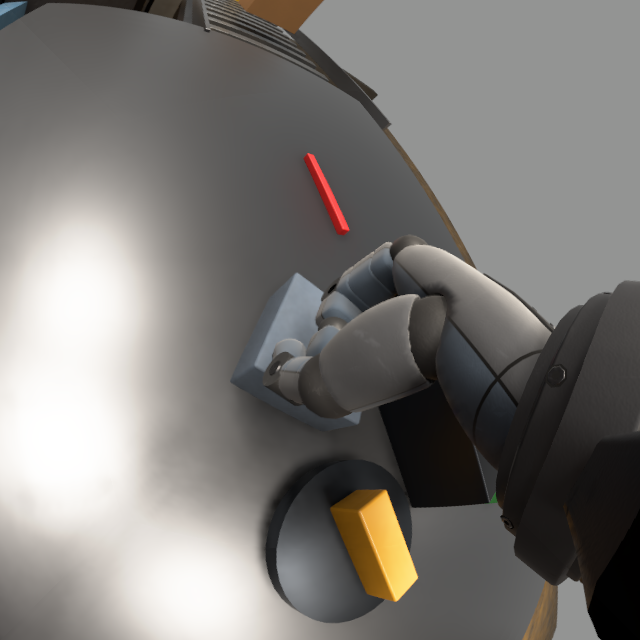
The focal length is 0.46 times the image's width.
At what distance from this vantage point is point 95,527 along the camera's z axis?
0.299ft

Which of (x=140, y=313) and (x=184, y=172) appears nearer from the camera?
(x=140, y=313)

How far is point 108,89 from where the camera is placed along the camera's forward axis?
7.77 inches

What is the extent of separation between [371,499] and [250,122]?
1.438ft

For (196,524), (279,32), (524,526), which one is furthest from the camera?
(279,32)

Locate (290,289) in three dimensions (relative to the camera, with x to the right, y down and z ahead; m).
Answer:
(-0.019, -0.020, 0.192)

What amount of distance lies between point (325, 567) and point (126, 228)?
266mm

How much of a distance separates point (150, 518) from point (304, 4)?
5.177ft

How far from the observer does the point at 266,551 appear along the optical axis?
13.8 cm

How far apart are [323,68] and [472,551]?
184.3 centimetres

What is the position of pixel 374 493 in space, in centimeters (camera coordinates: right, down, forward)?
(3.4, 10.9, 15.9)

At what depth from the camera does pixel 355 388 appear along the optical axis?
0.261 feet

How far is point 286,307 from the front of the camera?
0.183 meters

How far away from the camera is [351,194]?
40.5 centimetres

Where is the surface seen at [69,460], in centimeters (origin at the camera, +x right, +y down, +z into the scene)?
(-12.9, 7.3, 9.9)

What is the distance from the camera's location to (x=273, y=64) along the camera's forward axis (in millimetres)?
529

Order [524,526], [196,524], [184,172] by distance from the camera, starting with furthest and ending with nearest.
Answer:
1. [184,172]
2. [196,524]
3. [524,526]

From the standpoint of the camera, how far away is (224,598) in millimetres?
109

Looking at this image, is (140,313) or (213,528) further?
(140,313)

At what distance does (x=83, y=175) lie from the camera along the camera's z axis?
6.21 inches

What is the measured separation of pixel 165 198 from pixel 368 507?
10.50 inches

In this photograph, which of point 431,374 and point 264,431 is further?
point 264,431

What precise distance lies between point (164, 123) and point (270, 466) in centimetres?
33.9
